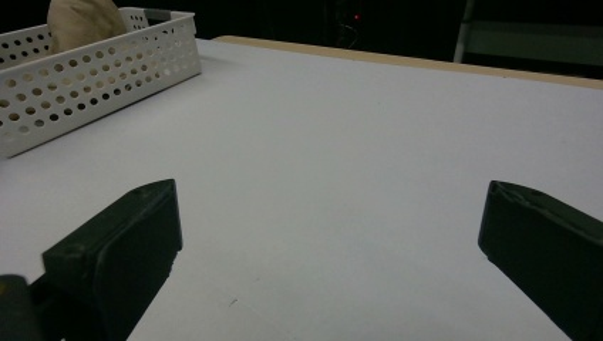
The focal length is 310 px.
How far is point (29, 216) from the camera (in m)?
0.25
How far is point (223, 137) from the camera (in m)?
0.32
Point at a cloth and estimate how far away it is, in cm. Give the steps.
Position in the image: (81, 17)
Edges: (49, 27), (121, 17)
Size in the image = sqrt((121 - 49)**2 + (27 - 17)**2) = 73 px
Actual size ~ 9.1 cm
Distance from the camera = focal length * actual size / size in the image = 310 * 9.1 / 73 = 38.6 cm
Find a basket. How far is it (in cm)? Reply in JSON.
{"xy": [86, 78], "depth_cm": 35.0}
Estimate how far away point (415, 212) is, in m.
0.21
